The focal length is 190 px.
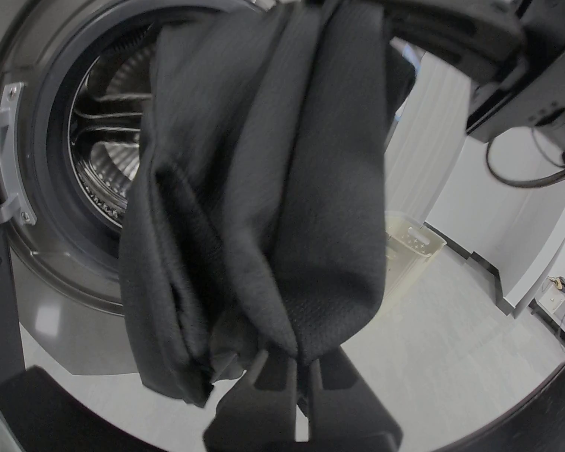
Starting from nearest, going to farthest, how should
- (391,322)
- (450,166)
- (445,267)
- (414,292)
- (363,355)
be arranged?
(363,355) → (391,322) → (414,292) → (445,267) → (450,166)

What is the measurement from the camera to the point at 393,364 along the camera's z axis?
20.21 inches

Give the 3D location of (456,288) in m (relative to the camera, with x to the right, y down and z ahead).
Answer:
(1.258, 0.480, 1.048)

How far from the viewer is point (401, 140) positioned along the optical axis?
0.954 metres

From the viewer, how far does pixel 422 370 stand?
0.496 meters

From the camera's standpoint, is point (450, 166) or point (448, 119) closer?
point (448, 119)

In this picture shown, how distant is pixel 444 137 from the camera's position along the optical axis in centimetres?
117.8

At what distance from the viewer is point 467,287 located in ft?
3.577

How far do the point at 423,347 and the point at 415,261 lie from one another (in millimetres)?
461

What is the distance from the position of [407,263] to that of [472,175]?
2.047 metres

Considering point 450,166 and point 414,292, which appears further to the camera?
point 450,166

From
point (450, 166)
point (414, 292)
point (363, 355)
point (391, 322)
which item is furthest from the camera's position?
point (450, 166)

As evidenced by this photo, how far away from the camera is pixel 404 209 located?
1498mm

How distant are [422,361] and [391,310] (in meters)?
0.259

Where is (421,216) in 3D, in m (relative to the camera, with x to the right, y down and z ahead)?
(1.573, -0.089, 1.858)

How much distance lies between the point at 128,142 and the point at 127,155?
3.0 cm

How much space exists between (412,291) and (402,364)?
507 millimetres

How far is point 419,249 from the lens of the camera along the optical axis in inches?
29.24

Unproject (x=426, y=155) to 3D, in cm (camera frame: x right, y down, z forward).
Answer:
(110.3, -53.2, 118.4)

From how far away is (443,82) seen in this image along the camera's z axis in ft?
2.651

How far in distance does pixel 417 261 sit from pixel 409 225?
400mm

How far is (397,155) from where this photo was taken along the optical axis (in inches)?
39.65
